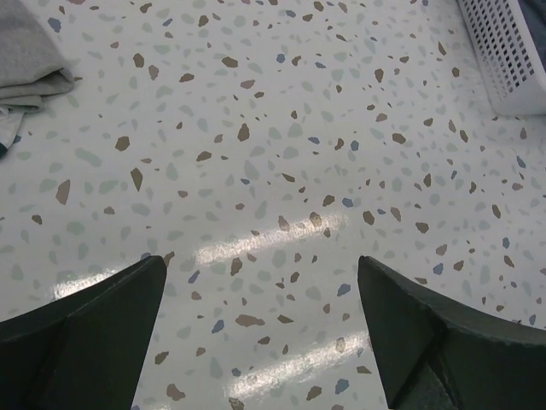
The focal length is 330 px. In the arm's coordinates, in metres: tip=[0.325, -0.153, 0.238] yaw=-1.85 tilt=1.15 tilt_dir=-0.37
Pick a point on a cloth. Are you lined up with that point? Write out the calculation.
Cloth: pixel (35, 73)
Spot straight below the gripper: (226, 290)
Offset right in the picture ≈ -0.212 m
Offset up in the picture ≈ 0.217 m
Picture right, in the arm's axes = (cos(yaw), sin(yaw)) = (cos(-1.85), sin(-1.85)) = (-0.276, -0.961)
Picture up, in the arm's axes = (-sin(yaw), cos(yaw)) = (0.961, -0.276)
Move = offset right × picture right + offset up × picture up = -0.212 × (-0.276, -0.961) + 0.217 × (0.961, -0.276) = (0.267, 0.144) m
Goal = tip + move = (0.325, -0.153) + (0.267, 0.144) = (0.592, -0.009) m
Distance to move = √(0.267² + 0.144²) = 0.303 m
Lined up (within 0.02 m)? 0.303 ≥ 0.02, so no
